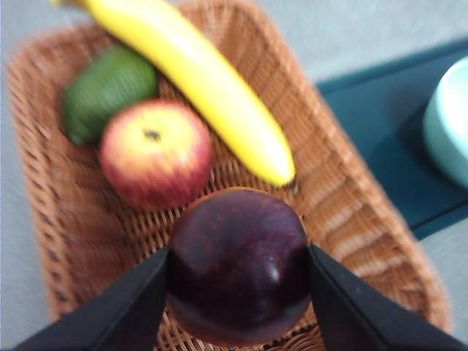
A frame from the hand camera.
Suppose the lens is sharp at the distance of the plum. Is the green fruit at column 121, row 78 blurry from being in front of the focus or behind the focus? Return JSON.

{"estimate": "behind the focus"}

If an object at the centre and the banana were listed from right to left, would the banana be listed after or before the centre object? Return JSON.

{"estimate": "after"}

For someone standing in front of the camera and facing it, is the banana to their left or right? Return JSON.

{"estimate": "right"}

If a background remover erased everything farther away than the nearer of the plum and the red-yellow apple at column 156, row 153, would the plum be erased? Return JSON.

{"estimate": "no"}

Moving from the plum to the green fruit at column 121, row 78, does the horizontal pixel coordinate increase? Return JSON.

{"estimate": "no"}

